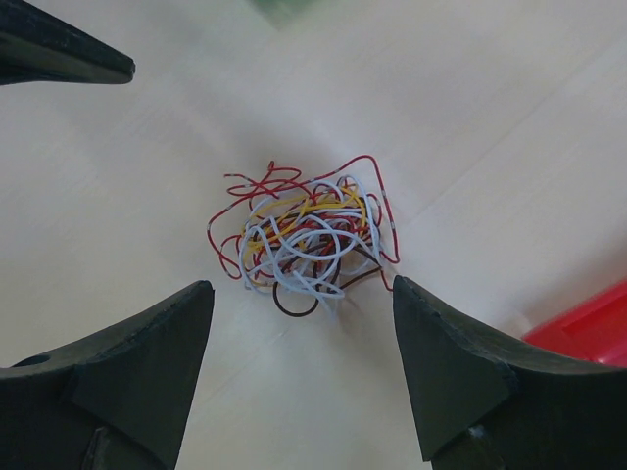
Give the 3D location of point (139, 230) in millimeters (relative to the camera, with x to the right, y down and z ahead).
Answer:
(-121, -5, 264)

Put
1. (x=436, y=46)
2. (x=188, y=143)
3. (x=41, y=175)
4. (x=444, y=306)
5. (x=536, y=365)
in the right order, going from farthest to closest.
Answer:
1. (x=41, y=175)
2. (x=188, y=143)
3. (x=436, y=46)
4. (x=444, y=306)
5. (x=536, y=365)

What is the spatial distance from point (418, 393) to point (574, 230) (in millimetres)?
146

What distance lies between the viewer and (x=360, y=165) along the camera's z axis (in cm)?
23.4

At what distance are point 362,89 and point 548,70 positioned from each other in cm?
10.5

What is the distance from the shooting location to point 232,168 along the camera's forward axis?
0.836 ft

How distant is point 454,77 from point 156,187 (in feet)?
0.675

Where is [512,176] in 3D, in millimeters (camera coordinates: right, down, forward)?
(109, -34, 213)

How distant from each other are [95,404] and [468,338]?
7.6 centimetres

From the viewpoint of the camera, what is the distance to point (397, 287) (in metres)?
0.142

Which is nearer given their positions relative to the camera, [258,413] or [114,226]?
[258,413]

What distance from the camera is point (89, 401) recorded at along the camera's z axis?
0.068 m

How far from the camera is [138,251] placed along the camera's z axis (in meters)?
0.262

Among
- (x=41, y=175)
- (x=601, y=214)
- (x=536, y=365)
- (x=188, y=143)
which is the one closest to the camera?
(x=536, y=365)

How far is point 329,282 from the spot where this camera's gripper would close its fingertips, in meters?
0.068

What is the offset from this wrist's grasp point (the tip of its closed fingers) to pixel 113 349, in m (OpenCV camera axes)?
(-0.038, 0.004, -0.068)

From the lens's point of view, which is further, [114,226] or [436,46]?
[114,226]

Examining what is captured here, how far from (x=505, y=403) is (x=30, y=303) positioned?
320 millimetres

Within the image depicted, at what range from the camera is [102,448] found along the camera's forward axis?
0.236 ft

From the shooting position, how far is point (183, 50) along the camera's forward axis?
28.1 centimetres

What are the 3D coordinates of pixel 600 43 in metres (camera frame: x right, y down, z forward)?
(0.159, -0.108, 0.213)

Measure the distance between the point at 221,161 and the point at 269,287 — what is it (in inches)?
3.59

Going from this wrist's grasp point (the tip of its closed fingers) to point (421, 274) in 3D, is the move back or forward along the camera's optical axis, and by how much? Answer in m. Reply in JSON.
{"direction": "forward", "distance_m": 0.067}

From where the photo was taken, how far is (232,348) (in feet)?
0.769

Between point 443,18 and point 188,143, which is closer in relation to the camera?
point 443,18

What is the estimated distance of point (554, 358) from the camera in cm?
7.2

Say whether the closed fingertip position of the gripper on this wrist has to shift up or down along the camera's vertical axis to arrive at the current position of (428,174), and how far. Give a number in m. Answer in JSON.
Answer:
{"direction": "up", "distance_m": 0.056}
